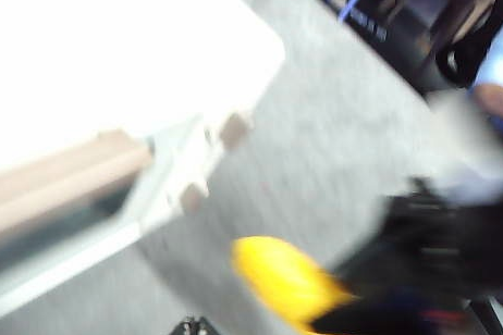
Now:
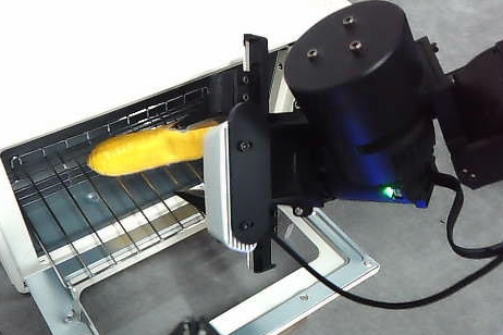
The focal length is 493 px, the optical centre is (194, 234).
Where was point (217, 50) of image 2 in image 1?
[100, 87]
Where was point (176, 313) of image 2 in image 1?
out of view
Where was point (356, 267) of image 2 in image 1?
out of view
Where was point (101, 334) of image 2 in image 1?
out of view
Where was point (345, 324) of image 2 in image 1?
out of view
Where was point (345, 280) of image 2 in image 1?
out of view
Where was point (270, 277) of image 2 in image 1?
out of view
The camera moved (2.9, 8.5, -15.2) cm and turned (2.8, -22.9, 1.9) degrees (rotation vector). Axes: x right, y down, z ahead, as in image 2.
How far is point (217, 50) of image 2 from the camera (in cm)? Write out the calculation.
In image 1: (100, 87)
Lens distortion: small
Without the rotation = (100, 87) rotated by (-2.8, 22.9, -1.9) degrees = (295, 113)
Parallax in x = 295 − 217 = 78 px
Pixels from centre = 295 − 194 = 101 px
Depth = (focal length × move right − pixels from centre × move ahead) / parallax = (493 × 2.9 − 101 × (-15.2)) / 78 = (1429.7 − (-1535.2)) / 78 = 2964.9 / 78 = 38.0 cm
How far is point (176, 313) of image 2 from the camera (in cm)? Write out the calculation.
In image 1: out of view, so can't triangulate
Depth ≈ 47.2 cm
